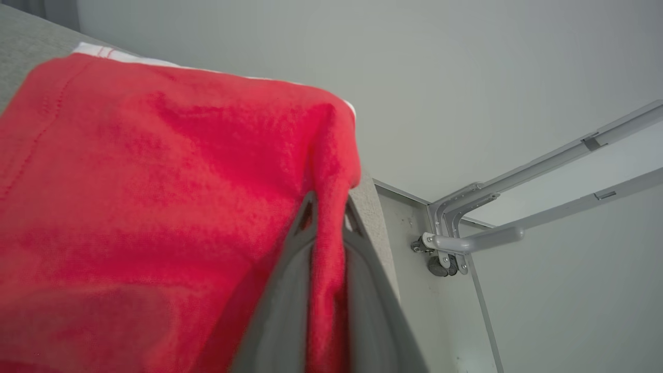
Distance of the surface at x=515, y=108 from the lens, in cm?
Around 51.0cm.
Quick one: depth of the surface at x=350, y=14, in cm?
Around 36.8cm.
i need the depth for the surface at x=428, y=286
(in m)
Around 0.748m.
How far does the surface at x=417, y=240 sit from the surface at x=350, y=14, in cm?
Around 61.4cm.
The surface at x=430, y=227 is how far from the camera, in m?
Around 0.798m.
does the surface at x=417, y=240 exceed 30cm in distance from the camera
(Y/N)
Y.
